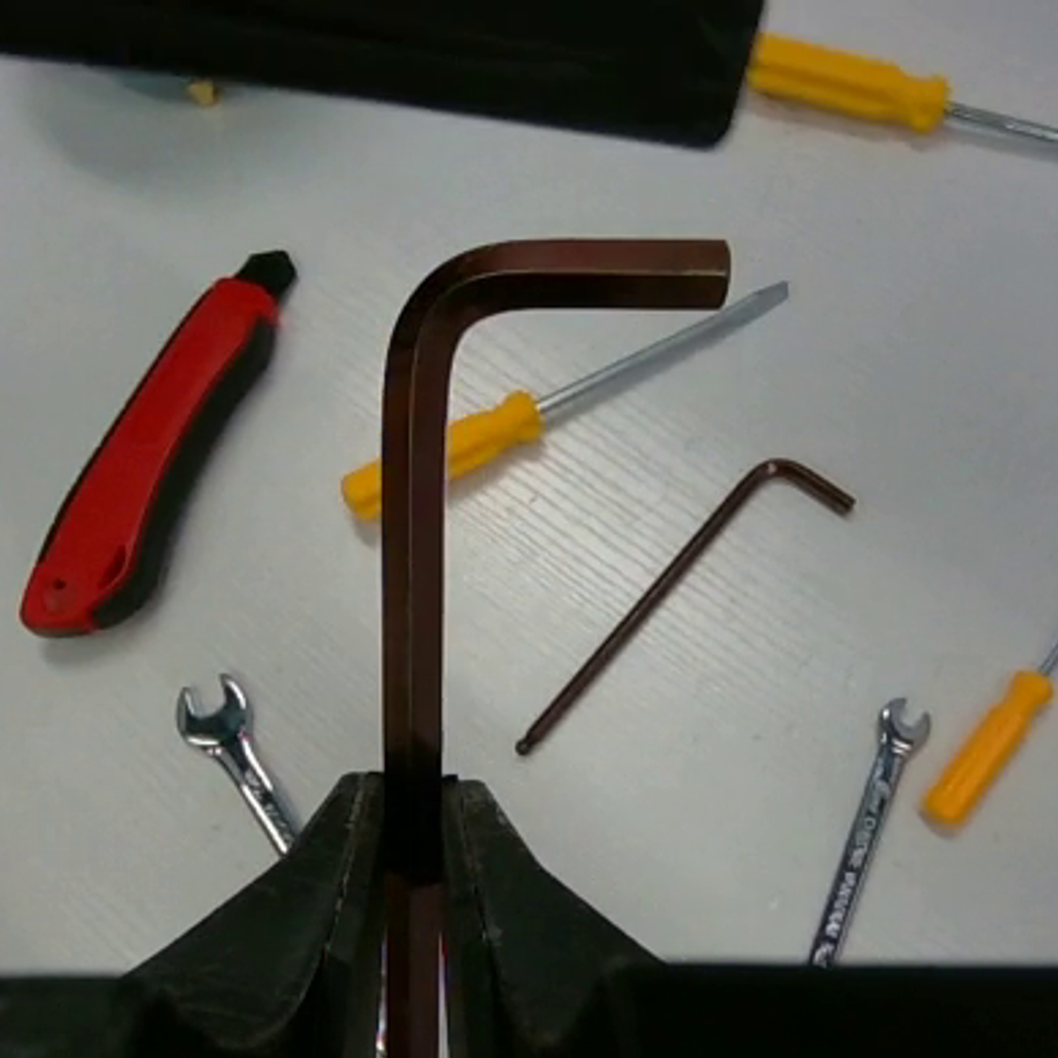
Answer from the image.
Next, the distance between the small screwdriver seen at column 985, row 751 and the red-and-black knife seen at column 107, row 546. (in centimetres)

That's roughly 27.1 centimetres.

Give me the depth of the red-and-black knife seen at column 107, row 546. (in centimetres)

Roughly 35.0 centimetres from the viewpoint.

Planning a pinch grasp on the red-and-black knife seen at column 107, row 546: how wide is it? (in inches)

roughly 1.3 inches

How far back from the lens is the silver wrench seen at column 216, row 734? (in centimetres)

About 34.5 centimetres from the camera.

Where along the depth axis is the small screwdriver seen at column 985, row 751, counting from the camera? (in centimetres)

About 29.5 centimetres.

